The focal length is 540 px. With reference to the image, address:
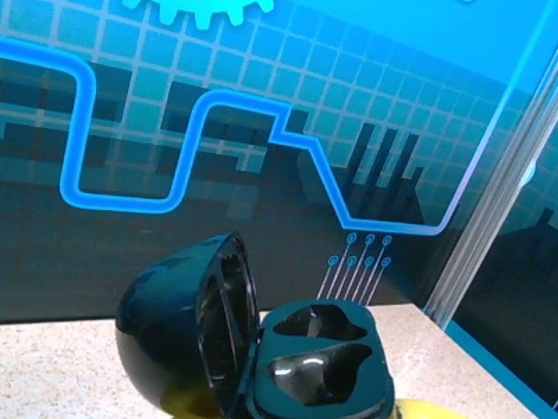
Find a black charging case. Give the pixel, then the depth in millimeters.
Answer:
[316,379], 79 millimeters

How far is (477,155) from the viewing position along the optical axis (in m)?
0.85

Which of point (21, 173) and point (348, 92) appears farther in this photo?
point (348, 92)

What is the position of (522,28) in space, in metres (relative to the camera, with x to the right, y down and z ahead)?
(0.351, -0.260, 0.762)

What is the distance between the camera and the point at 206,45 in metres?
0.56

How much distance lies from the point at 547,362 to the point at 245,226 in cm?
52.5

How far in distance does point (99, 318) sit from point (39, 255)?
114mm

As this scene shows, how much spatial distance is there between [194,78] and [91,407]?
341mm

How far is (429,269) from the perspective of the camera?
930 millimetres

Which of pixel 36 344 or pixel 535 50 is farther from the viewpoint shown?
pixel 535 50

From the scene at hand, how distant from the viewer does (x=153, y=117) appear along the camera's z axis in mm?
572

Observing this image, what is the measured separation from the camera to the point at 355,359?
0.08 metres

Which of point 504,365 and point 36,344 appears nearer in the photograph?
point 36,344

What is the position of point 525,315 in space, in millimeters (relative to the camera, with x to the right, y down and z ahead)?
(402, 172, 848)

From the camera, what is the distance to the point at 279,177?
684 millimetres

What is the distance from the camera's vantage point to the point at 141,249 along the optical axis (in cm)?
63.7

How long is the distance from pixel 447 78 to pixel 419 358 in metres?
0.41

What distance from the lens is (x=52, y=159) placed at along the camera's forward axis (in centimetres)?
54.3
